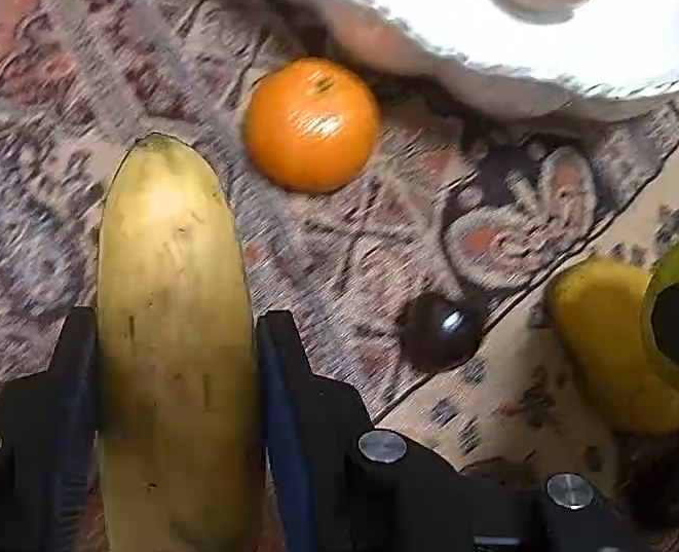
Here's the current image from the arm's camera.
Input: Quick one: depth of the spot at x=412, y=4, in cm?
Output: around 27.7 cm
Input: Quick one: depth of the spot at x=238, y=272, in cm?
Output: around 11.2 cm
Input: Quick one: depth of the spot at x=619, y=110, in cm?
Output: around 22.9 cm
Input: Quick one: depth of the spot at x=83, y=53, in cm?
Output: around 22.9 cm
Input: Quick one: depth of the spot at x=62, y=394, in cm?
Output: around 8.9 cm
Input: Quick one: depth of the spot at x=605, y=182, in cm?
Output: around 27.4 cm
